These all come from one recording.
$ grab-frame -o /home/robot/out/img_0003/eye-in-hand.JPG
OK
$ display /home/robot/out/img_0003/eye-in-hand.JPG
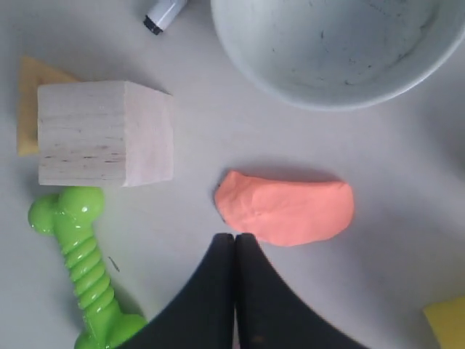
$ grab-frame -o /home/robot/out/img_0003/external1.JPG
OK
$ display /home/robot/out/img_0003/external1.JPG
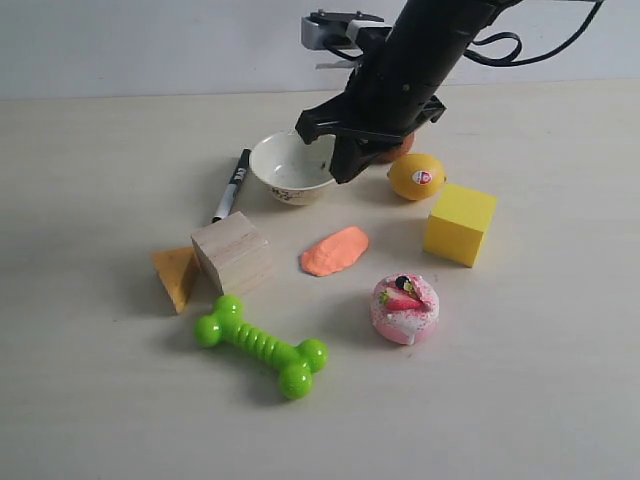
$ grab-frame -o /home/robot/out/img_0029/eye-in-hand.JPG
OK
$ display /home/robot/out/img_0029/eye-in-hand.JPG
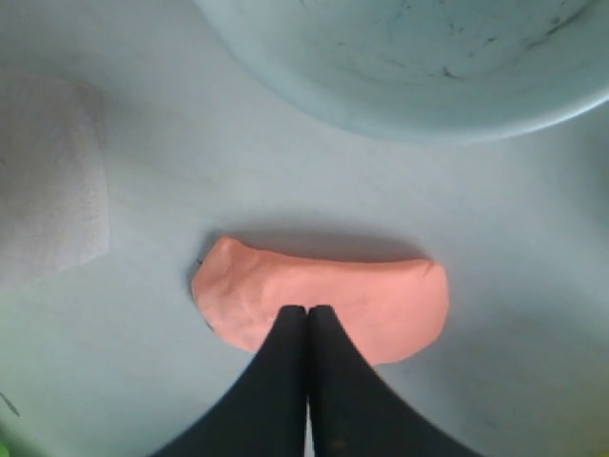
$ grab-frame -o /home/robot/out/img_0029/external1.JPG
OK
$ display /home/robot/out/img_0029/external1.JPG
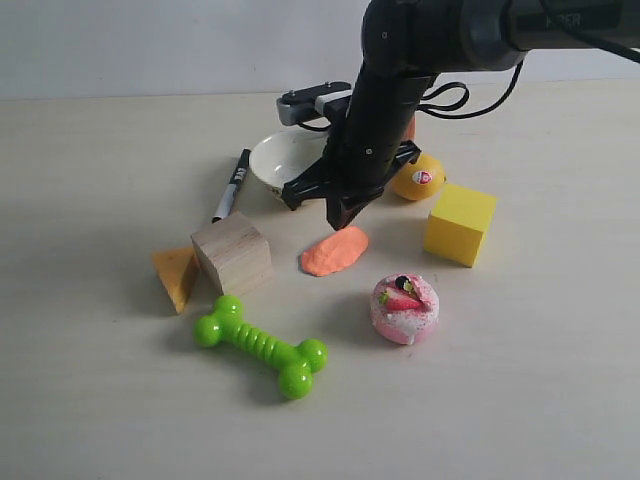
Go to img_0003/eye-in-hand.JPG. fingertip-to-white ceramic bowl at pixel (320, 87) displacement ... 51 mm to the right, 40 mm up and 109 mm forward
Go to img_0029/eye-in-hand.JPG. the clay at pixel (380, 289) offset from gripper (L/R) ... 24 mm to the right
